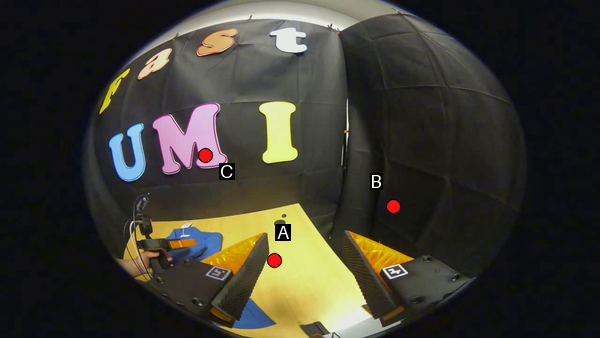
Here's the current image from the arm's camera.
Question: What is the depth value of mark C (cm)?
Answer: 56.3

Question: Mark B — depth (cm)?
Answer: 61.9

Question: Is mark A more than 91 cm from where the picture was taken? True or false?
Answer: false

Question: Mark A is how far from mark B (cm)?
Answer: 60.4

